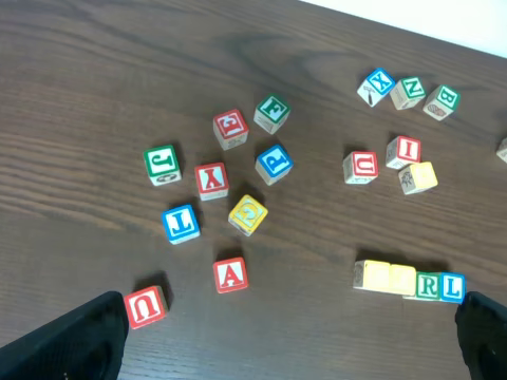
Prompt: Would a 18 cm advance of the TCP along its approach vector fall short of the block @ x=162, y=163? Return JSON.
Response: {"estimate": true}

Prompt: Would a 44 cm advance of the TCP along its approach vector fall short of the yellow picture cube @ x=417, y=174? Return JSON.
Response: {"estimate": false}

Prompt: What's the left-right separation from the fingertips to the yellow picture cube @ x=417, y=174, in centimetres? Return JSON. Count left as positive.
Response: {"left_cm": -15.2}

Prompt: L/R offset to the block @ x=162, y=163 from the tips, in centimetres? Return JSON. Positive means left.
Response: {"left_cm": 13.0}

